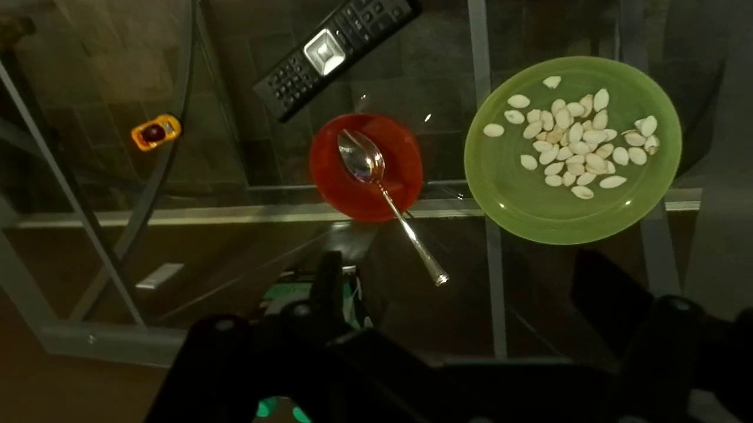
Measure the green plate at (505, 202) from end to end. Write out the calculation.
Physical size ≈ 18.2 cm
Edge pixels: (572, 56), (572, 244)
Size in pixels = 244 − 56 = 188 px
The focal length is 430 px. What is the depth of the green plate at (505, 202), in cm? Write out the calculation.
Depth = focal length × physical size / size in pixels = 430 × 18.2 / 188 = 41.6 cm
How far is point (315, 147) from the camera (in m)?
0.476
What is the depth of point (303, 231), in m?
1.319
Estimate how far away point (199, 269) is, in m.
1.274
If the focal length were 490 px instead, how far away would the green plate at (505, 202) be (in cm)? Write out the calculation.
Depth = focal length × physical size / size in pixels = 490 × 18.2 / 188 = 47.4 cm
